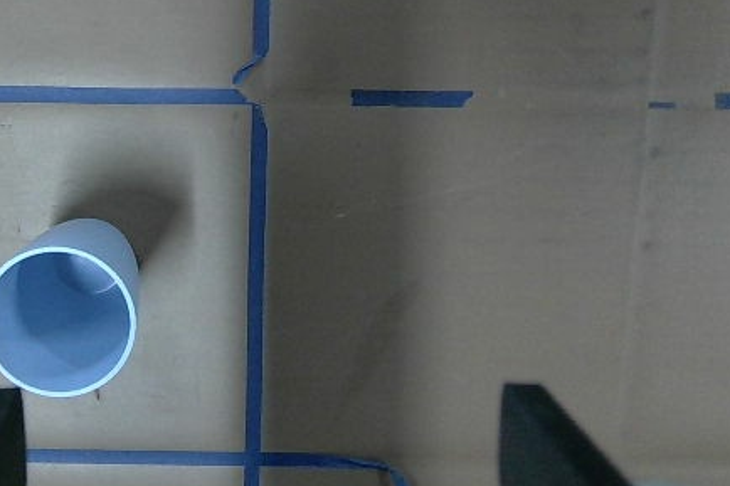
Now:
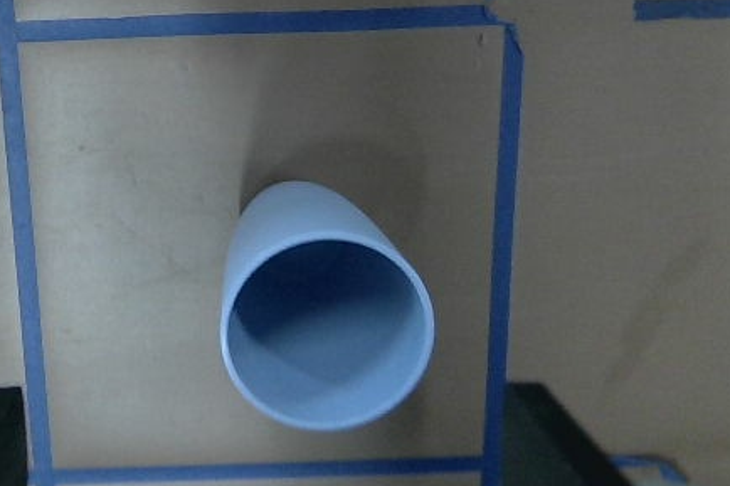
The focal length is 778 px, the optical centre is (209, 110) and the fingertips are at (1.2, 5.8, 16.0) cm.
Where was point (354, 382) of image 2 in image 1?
[94, 365]
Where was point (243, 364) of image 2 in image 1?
[3, 344]
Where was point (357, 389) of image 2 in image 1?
[90, 371]
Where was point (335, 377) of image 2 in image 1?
[80, 362]
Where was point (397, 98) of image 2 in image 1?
[172, 156]
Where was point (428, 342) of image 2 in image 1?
[132, 334]
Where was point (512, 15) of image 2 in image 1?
[258, 98]
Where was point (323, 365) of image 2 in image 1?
[72, 353]
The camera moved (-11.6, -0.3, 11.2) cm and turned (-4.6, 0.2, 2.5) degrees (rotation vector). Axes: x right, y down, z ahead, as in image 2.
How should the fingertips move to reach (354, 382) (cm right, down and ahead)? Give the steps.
Same point in image 1: (94, 365)
Lens distortion: small
Without the rotation = (94, 365) rotated by (4.6, -0.2, -2.5) degrees = (104, 302)
Shift in x = 104 - 354 = -250 px
Pixels from centre = 104 - 209 = -105 px
Depth = (focal length * move right - pixels from centre * move ahead) / shift = (778 * (-11.6) - (-105) * 11.2) / (-250) = (-9024.8 - (-1176)) / (-250) = -7848.8 / (-250) = 31.4 cm
Right of the camera = (x - centre x) * depth / focal length = (354 - 209) * 31.4 / 778 = 5.9 cm
Down from the camera = (y - centre y) * depth / focal length = (382 - 110) * 31.4 / 778 = 11.0 cm
Offset = (right, down, depth) - fingertips = (5.9, 11.0, 31.4) - (1.2, 5.8, 16.0) = (4.7, 5.2, 15.4) cm
If I closed now, would that point be between the fingertips? no
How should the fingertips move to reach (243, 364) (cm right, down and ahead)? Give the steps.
Same point in image 1: (3, 344)
Lens distortion: small
Without the rotation = (3, 344) rotated by (4.6, -0.2, -2.5) degrees = (13, 286)
Shift in x = 13 - 243 = -230 px
Pixels from centre = 13 - 209 = -196 px
Depth = (focal length * move right - pixels from centre * move ahead) / shift = (778 * (-11.6) - (-196) * 11.2) / (-230) = (-9024.8 - (-2195.2)) / (-230) = -6829.6 / (-230) = 29.7 cm
Right of the camera = (x - centre x) * depth / focal length = (243 - 209) * 29.7 / 778 = 1.3 cm
Down from the camera = (y - centre y) * depth / focal length = (364 - 110) * 29.7 / 778 = 9.7 cm
Offset = (right, down, depth) - fingertips = (1.3, 9.7, 29.7) - (1.2, 5.8, 16.0) = (0.1, 3.9, 13.7) cm
If I closed now, would that point be between the fingertips? no
